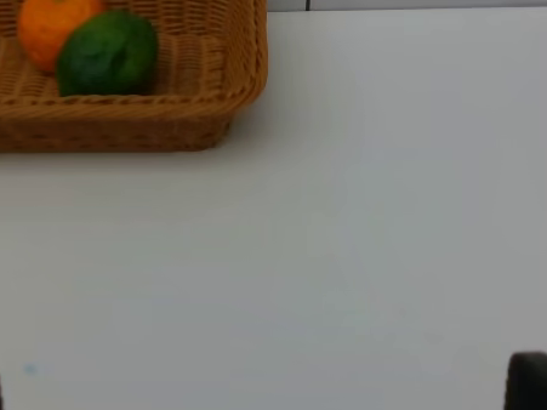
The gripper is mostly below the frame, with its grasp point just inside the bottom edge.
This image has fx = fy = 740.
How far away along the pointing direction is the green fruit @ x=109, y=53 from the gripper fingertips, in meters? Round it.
Looking down the gripper's axis, the fingertips are behind the green fruit @ x=109, y=53 by 0.43 meters.
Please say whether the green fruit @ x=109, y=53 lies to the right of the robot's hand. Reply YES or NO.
NO
